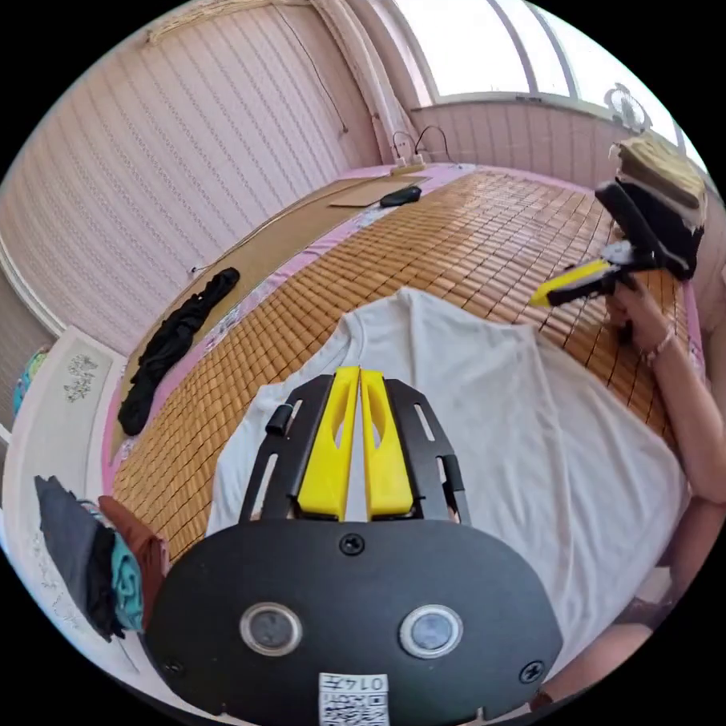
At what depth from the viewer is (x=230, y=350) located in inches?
21.78

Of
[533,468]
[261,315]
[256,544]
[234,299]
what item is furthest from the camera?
[234,299]

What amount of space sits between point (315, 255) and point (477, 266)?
501 millimetres

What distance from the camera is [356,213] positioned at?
2.605 ft

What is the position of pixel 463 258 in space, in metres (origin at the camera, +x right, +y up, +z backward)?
(0.221, 0.229, -0.436)

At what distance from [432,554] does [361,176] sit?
1.749m

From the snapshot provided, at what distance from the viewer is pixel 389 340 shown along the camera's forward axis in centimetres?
37.0

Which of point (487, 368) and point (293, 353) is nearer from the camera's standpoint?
point (487, 368)

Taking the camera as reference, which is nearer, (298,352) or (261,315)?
(298,352)

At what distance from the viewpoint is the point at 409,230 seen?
576mm

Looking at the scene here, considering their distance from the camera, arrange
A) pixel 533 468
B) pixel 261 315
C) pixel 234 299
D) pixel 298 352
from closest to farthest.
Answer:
pixel 533 468
pixel 298 352
pixel 261 315
pixel 234 299

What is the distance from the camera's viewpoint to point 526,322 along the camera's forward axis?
0.304m

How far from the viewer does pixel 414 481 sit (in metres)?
0.065

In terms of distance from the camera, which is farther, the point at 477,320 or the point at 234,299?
the point at 234,299

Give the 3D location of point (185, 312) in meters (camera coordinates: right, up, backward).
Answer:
(-0.736, 0.215, -0.749)

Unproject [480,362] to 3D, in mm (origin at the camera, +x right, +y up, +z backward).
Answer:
(161, 1, -285)

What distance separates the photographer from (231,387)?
0.467 metres

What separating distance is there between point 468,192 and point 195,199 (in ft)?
5.358

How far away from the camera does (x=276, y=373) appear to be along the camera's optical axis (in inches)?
16.98

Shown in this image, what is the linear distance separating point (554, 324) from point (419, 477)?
1.221 feet

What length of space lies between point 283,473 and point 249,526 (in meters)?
0.022

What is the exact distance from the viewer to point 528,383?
24.4 centimetres

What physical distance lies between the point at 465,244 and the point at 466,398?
39.5 centimetres
